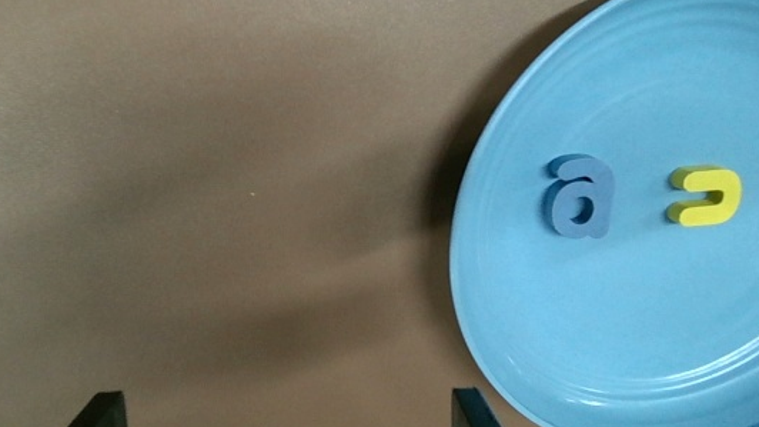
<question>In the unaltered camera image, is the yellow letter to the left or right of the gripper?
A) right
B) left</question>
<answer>A</answer>
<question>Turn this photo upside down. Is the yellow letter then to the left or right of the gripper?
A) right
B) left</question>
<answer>B</answer>
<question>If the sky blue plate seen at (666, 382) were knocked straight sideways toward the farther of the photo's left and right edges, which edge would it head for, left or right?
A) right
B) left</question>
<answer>B</answer>
